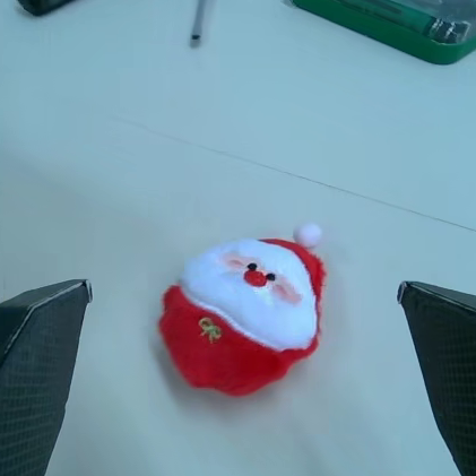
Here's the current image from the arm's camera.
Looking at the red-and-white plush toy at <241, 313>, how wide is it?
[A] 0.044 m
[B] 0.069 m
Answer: B
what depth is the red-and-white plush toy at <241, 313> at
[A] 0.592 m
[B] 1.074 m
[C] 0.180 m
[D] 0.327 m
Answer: C
